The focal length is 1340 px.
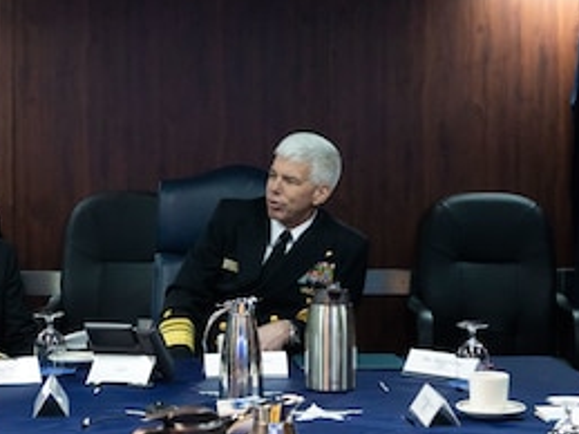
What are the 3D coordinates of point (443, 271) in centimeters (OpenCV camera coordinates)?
(65, 23, 565)

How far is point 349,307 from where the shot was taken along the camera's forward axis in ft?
11.2

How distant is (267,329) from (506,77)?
255 cm

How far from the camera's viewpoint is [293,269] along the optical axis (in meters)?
4.66

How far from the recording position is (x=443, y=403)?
2.96 meters

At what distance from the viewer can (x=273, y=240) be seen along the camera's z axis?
15.5 ft

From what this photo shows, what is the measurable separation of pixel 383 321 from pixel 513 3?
1.57 meters

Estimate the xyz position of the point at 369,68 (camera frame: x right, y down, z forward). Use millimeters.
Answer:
(365, -676, 6109)

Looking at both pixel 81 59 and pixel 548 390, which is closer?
pixel 548 390

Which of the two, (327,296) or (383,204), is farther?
(383,204)

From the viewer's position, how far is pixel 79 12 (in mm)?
6006

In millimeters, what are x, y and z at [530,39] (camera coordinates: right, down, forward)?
(1099, -810, 6149)

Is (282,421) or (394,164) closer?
(282,421)

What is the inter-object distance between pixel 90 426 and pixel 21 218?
3180mm

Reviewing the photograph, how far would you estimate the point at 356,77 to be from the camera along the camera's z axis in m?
6.11

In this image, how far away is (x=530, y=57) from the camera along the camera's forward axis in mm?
6159

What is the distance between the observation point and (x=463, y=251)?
18.6 ft

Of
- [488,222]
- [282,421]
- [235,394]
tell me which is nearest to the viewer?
[282,421]

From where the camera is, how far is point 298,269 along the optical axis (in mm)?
4653

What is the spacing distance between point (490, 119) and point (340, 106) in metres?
0.69

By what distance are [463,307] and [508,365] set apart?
1.72 m

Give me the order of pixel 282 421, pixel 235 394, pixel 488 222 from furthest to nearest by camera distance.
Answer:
pixel 488 222
pixel 235 394
pixel 282 421

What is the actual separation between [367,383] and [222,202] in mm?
1455
